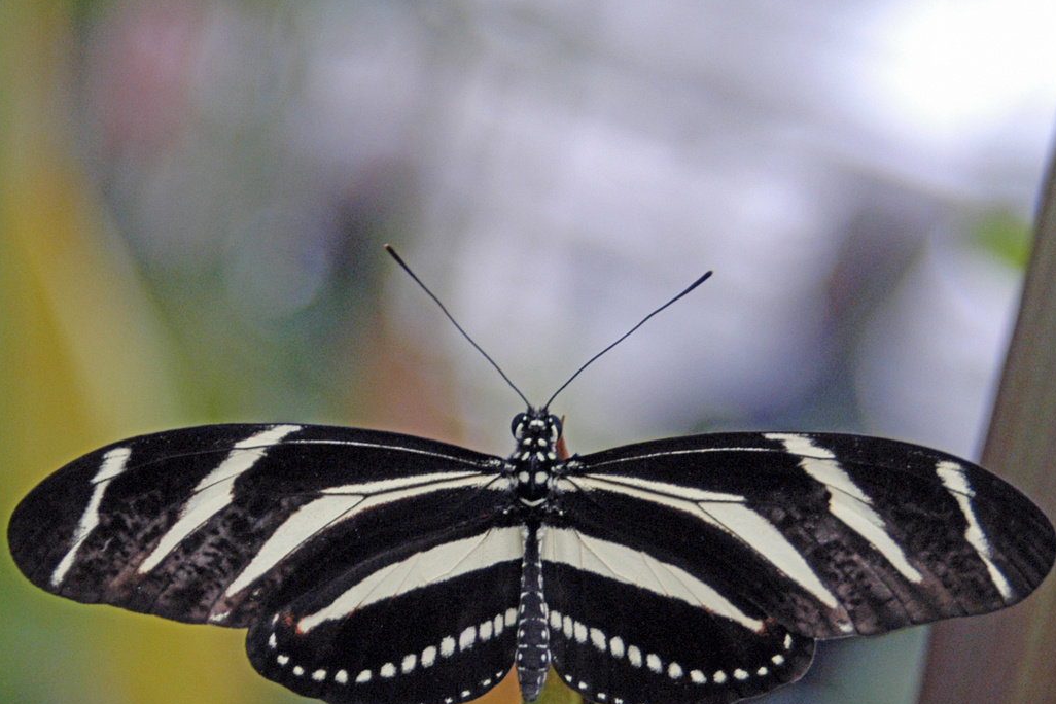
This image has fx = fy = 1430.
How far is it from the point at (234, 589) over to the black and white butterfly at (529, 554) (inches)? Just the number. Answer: 1.0
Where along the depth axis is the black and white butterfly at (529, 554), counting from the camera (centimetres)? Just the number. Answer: 12.2
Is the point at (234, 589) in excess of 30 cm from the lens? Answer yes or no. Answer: no
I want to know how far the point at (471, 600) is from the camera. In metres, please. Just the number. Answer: 0.121
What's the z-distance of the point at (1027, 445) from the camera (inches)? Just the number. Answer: 3.3
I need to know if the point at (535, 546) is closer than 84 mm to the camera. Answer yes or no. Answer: no
